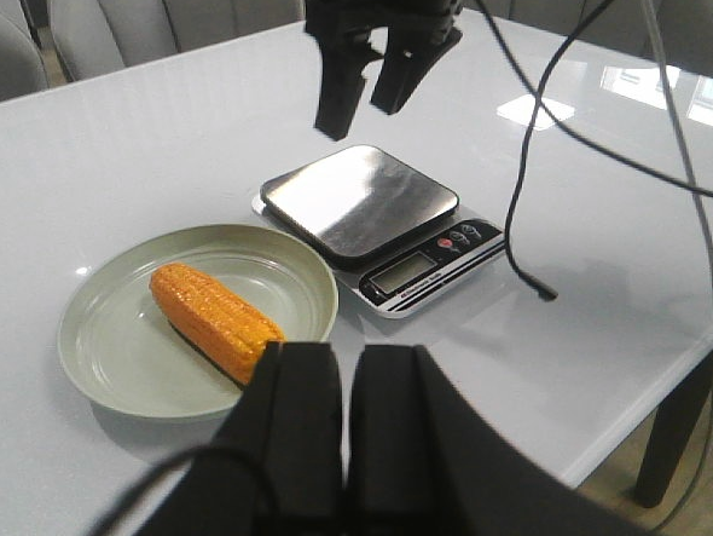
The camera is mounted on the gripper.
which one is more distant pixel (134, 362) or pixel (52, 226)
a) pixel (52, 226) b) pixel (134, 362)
a) pixel (52, 226)

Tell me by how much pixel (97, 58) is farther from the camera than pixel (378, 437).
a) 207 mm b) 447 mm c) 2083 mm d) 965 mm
d) 965 mm

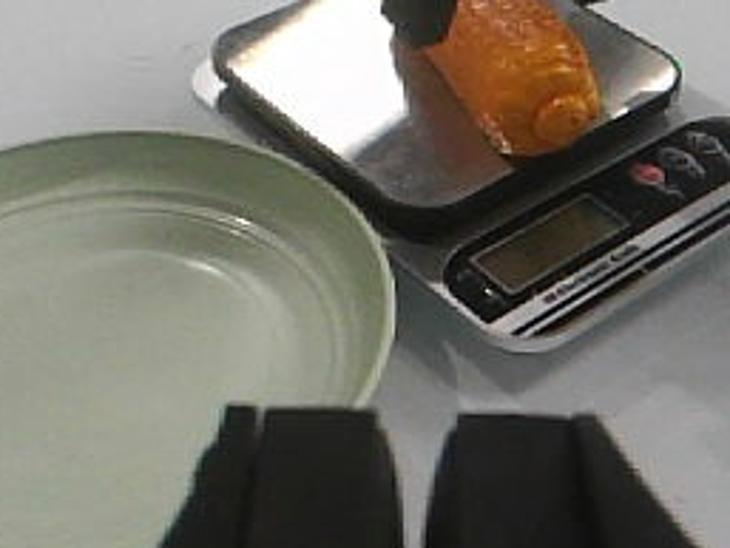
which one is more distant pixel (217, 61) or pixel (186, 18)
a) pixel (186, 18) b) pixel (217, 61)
a) pixel (186, 18)

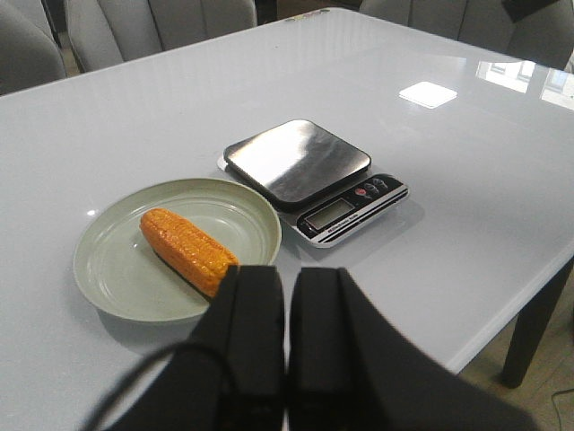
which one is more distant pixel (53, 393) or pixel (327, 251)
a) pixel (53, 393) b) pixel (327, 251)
b) pixel (327, 251)

